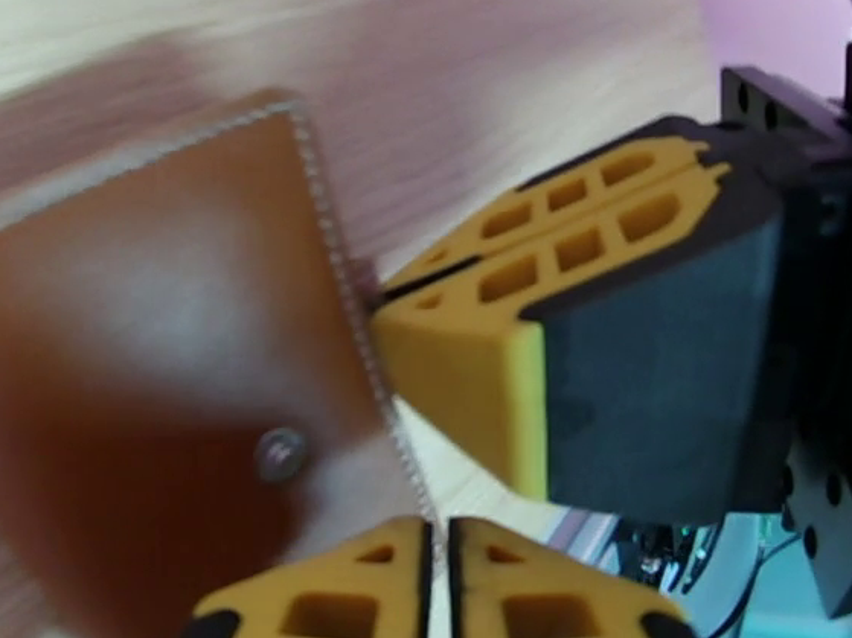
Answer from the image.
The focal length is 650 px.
> Determine the axial distance between the fingertips and the small brown leather card holder at (x=133, y=341).
0.6 cm
> For pointing straight at the small brown leather card holder at (x=133, y=341), is the needed shift up or down in the camera frame?
up
> Test item: indicate whether the small brown leather card holder at (x=133, y=341) is located left or right of the gripper.
left
